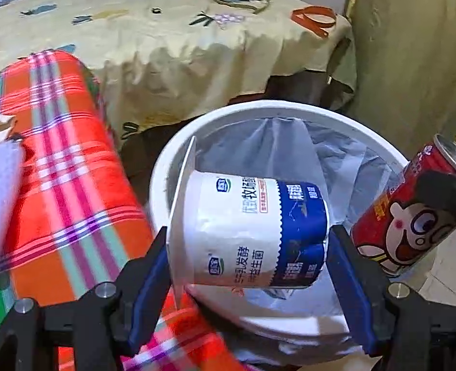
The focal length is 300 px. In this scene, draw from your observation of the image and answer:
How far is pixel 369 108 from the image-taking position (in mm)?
935

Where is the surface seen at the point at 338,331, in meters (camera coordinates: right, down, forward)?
(0.061, 0.086, 0.149)

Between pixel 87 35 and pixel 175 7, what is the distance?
0.34 m

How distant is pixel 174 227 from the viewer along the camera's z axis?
103mm

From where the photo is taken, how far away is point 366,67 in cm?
90.5

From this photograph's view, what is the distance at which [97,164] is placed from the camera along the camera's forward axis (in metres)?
0.23

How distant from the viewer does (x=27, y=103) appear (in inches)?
11.05

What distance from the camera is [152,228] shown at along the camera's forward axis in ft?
0.67

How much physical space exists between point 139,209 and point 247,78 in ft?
2.06

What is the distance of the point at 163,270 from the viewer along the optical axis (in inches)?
3.83

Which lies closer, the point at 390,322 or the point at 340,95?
the point at 390,322

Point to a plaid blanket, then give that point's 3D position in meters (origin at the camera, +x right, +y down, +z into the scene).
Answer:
(62, 169), at (-0.138, -0.010, 0.220)

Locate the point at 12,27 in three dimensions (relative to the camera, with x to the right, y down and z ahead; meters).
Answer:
(-0.752, -0.503, 0.706)

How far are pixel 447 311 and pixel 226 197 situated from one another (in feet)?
0.29

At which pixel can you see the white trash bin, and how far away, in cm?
[207,131], 27.9 cm

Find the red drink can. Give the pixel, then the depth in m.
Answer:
(405, 223), 0.142 m

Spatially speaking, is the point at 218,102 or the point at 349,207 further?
the point at 218,102

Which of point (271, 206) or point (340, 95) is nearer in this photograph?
point (271, 206)

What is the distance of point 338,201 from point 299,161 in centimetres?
7.0

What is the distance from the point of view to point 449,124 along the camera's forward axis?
2.548ft
